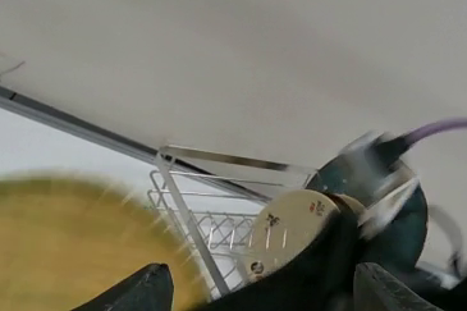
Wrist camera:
**Question:** Does the right side of the frame lie nearer to the yellow patterned plate at pixel (8, 255) than the left side does?
A) no
B) yes
**Answer:** A

**Question:** Nudging the yellow patterned plate at pixel (8, 255) so it sits further from the image's vertical centre line means moving it which way, left or right?
A) left
B) right
**Answer:** A

